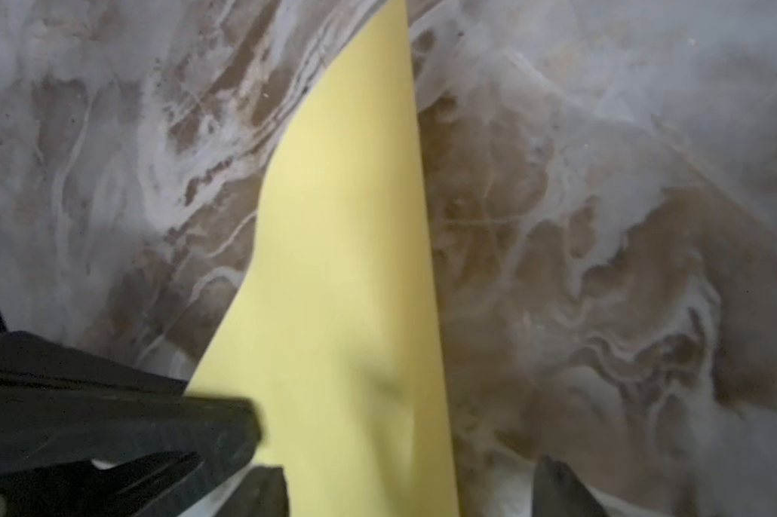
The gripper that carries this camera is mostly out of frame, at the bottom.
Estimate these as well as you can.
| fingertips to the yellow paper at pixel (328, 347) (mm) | 44 |
